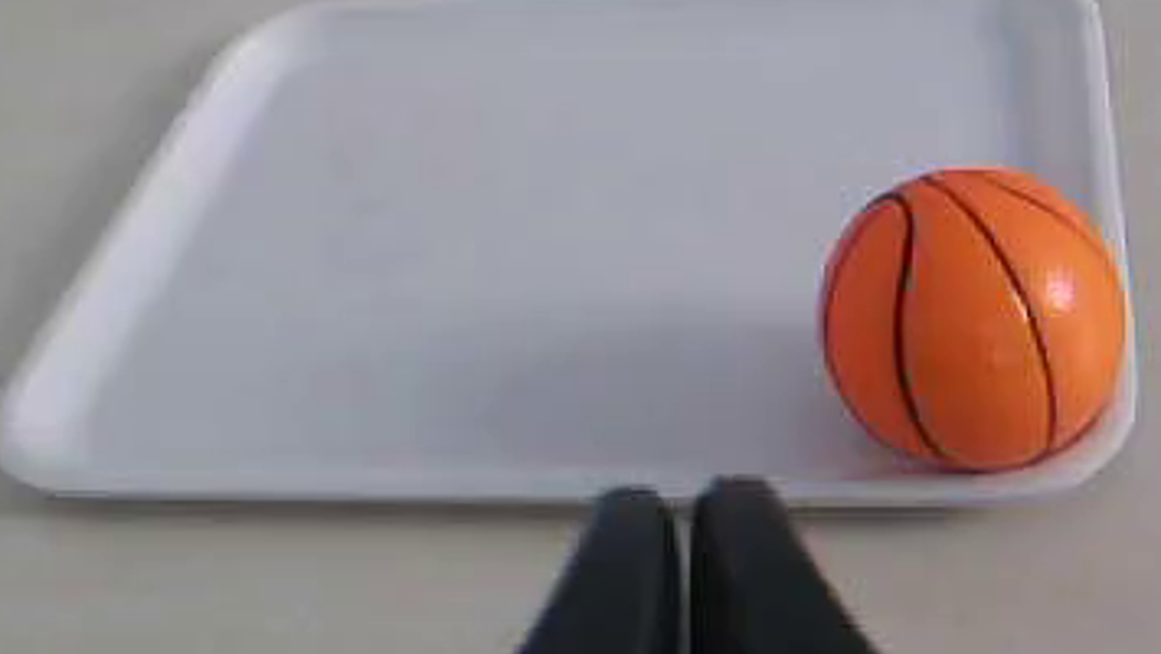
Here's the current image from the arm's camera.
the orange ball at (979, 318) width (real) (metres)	0.058
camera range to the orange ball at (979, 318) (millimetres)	298
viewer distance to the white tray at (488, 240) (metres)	0.421
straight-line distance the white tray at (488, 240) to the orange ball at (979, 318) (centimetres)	16.2
